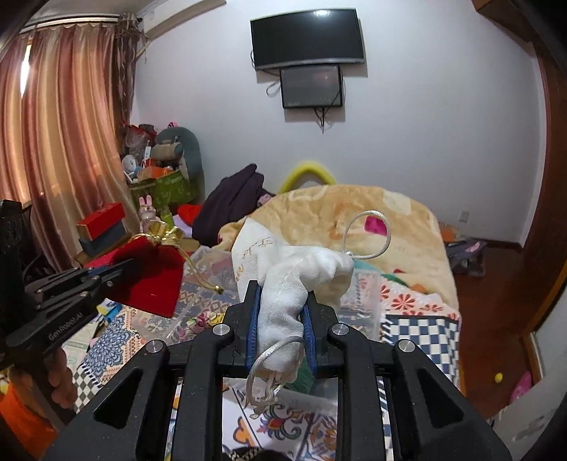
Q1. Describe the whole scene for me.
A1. You are looking at a room with pale walls, shiny peach-coloured curtains on the left and a dark reddish-brown floor on the right. A bed with patterned sheets and a bunched-up cream blanket fills the middle, with a clear bin and a pile of assorted belongings around it. A hand and another black gripper holding a red pouch come in from the left, while your own gripper holds a white cloth item in front.

Q2. How distant is point (288, 209) from the point near (294, 280)?
A2. Estimated: 0.73 m.

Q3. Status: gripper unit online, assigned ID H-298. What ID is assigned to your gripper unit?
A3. The assigned ID is H-298.

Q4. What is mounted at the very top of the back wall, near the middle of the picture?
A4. It is a black flat screen, like a TV or monitor.

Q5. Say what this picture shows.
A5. It shows a cluttered bedroom where black gripper jaws hold a white cloth item over a bed with a clear plastic bin on it.

